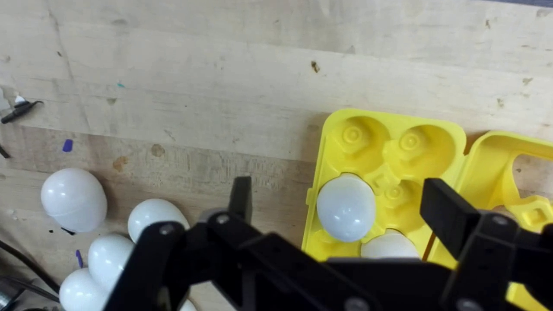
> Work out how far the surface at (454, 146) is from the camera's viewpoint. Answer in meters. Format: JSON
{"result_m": 0.229}
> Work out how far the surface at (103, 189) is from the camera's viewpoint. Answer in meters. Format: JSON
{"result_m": 0.291}
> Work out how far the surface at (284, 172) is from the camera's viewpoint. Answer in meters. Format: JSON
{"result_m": 0.280}
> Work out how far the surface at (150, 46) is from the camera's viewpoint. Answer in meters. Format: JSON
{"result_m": 0.245}
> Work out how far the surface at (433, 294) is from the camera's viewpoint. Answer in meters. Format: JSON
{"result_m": 0.083}
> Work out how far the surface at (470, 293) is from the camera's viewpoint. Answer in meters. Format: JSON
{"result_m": 0.073}
